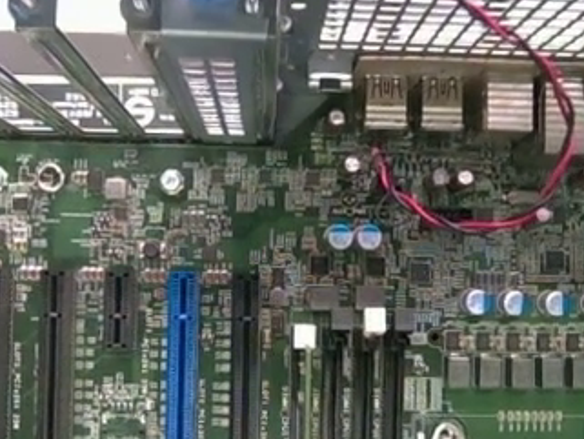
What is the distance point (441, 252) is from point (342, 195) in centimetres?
3.8

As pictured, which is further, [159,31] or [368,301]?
[368,301]

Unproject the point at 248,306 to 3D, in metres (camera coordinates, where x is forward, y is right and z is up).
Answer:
(0.232, -0.014, -0.028)

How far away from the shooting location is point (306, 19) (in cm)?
18.3

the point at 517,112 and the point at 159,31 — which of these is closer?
the point at 159,31

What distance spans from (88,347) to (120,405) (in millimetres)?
22

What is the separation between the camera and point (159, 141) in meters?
0.24

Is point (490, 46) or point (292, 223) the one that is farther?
point (292, 223)

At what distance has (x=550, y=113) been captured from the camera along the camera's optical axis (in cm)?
21.8

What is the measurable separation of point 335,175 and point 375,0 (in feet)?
0.27

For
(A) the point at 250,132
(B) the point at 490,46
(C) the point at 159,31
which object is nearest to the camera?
(C) the point at 159,31

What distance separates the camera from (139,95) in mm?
185

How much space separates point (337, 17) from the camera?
0.600 ft

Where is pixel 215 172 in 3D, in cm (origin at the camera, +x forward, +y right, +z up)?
(24.3, -2.6, 1.6)

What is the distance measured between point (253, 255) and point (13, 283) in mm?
80

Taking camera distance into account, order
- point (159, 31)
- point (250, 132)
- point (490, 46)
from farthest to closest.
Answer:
point (250, 132), point (490, 46), point (159, 31)

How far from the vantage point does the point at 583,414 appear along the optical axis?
9.46 inches

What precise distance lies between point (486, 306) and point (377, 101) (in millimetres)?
76

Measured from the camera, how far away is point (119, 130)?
22.8 cm

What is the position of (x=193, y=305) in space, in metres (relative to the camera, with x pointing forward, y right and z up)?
(0.231, -0.032, -0.028)

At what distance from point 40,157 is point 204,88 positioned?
94 millimetres

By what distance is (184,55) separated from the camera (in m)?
0.15

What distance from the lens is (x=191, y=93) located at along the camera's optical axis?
0.579 feet
